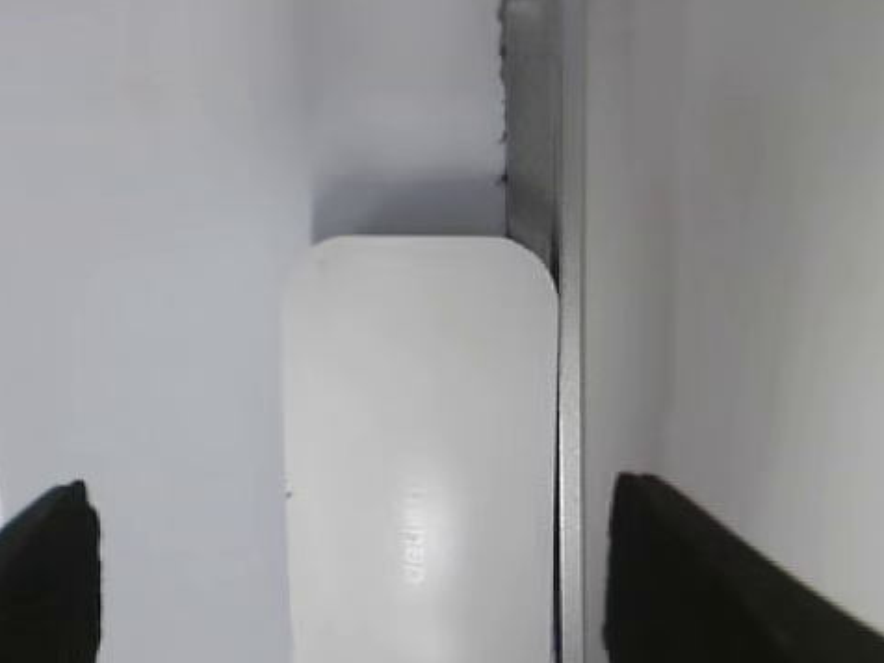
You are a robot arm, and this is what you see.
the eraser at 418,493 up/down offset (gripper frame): 1.8 inches down
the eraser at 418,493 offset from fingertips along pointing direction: 3.2 inches
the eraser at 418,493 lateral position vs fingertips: 0.7 inches to the right
